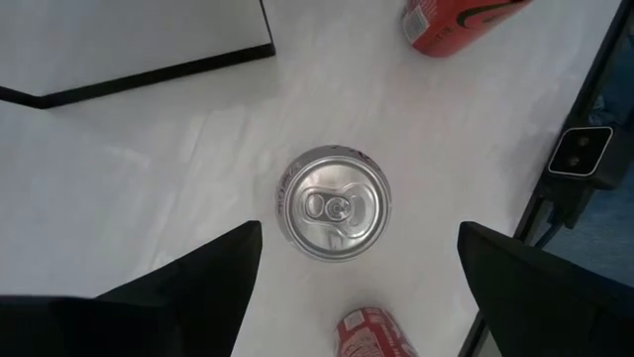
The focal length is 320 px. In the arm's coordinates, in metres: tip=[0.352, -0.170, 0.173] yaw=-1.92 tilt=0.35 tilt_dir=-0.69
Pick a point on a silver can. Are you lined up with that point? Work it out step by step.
Silver can: pixel (333, 196)
Where the gripper would land: (327, 217)
Gap right in the picture ≈ 0.003 m
Gap up in the picture ≈ 0.011 m
Picture right, in the arm's axes = (cos(yaw), sin(yaw)) = (cos(-1.92), sin(-1.92)) = (-0.342, -0.940)
Picture up, in the arm's axes = (-sin(yaw), cos(yaw)) = (0.940, -0.342)
Move = gap right × picture right + gap up × picture up = 0.003 × (-0.342, -0.940) + 0.011 × (0.940, -0.342) = (0.009, -0.007) m
Target = tip + move = (0.352, -0.170) + (0.009, -0.007) = (0.361, -0.177) m
Length of the move = √(0.009² + (-0.007)²) = 0.011 m
Lined up (within 0.02 m)? 0.011 < 0.02, so yes
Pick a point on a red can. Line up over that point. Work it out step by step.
Red can: pixel (370, 336)
Where the gripper would land: (327, 217)
Gap right in the picture ≈ 0.043 m
Gap up in the picture ≈ -0.099 m
Picture right, in the arm's axes = (cos(yaw), sin(yaw)) = (cos(-1.92), sin(-1.92)) = (-0.342, -0.940)
Picture up, in the arm's axes = (-sin(yaw), cos(yaw)) = (0.940, -0.342)
Move = gap right × picture right + gap up × picture up = 0.043 × (-0.342, -0.940) + (-0.099) × (0.940, -0.342) = (-0.108, -0.007) m
Target = tip + move = (0.352, -0.170) + (-0.108, -0.007) = (0.244, -0.177) m
Length of the move = √((-0.108)² + (-0.007)²) = 0.108 m
Already lined up (within 0.02 m)? 0.108 ≥ 0.02, so no
